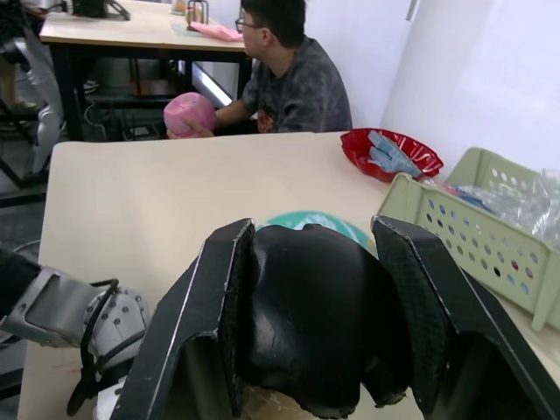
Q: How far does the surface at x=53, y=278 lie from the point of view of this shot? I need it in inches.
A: roughly 12.2 in
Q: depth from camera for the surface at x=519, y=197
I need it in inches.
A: roughly 22.8 in
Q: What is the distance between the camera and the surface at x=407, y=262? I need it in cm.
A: roughly 7.3 cm
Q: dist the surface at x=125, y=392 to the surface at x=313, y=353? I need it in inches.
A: roughly 1.3 in
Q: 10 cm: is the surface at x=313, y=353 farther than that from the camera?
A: no
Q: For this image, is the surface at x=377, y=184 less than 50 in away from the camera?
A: yes
